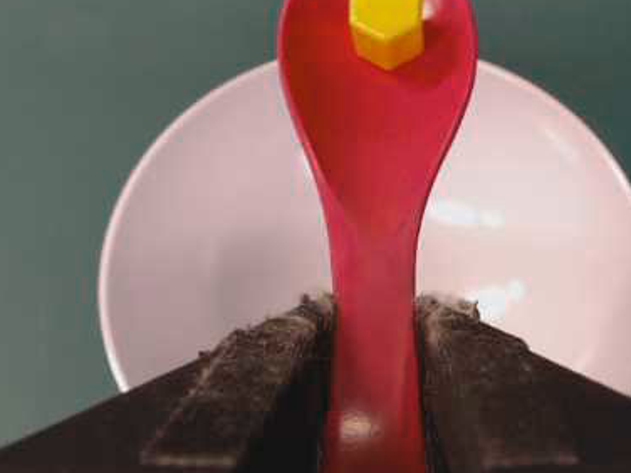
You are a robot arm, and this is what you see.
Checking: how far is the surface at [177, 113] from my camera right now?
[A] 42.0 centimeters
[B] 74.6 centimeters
[A]
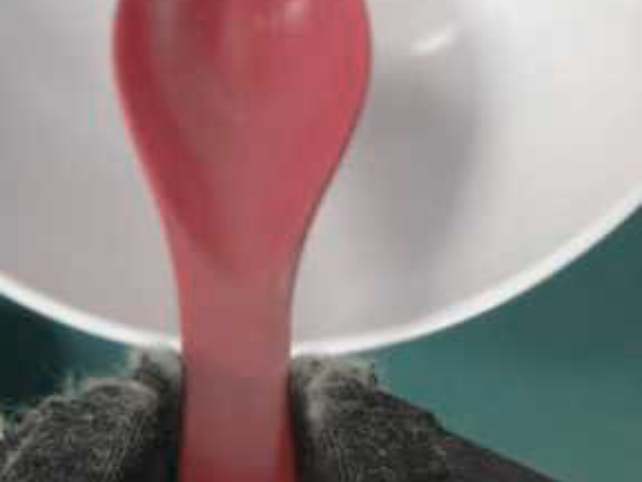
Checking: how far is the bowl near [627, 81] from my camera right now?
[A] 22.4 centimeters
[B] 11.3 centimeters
[A]
